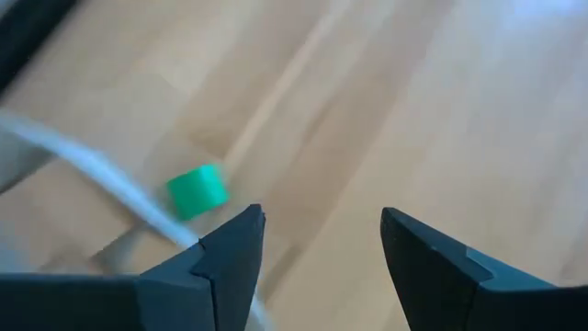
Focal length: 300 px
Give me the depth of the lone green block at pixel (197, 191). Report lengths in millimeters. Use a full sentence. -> The lone green block at pixel (197, 191) sits 214 millimeters from the camera.
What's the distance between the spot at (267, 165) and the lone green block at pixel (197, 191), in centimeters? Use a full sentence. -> distance from the spot at (267, 165) to the lone green block at pixel (197, 191) is roughly 5.8 centimeters
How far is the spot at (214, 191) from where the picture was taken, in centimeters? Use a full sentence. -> The distance from the camera to the spot at (214, 191) is 21.6 centimeters.
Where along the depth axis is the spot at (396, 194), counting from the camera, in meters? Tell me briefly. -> The depth of the spot at (396, 194) is 0.260 meters.
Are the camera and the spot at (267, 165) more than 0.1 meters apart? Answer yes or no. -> yes
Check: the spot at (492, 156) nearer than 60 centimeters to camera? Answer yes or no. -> yes
